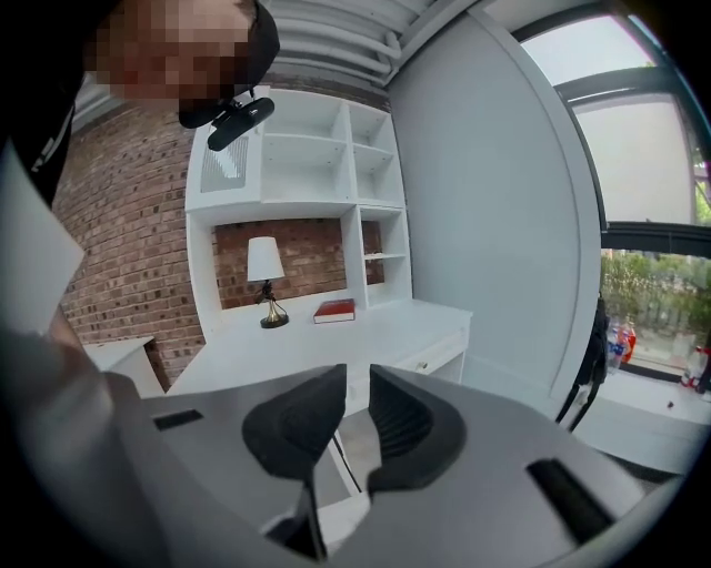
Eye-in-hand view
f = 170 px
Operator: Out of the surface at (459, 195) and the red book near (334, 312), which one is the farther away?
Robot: The surface at (459, 195), it's more distant.
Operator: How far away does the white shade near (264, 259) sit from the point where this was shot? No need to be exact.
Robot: Roughly 62 centimeters.
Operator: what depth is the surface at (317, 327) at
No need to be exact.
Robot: The surface at (317, 327) sits about 64 centimeters away.
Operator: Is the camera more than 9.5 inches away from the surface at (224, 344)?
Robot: yes
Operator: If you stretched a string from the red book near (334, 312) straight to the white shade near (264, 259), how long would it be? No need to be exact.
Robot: Approximately 37 centimeters.
